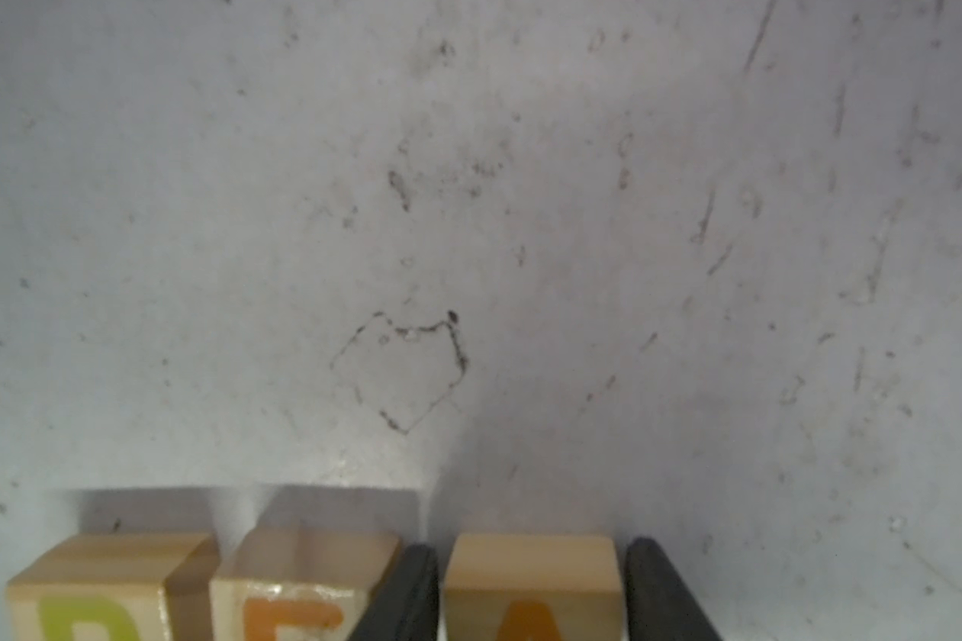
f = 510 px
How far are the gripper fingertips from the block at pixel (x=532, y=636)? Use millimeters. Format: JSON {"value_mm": 11}
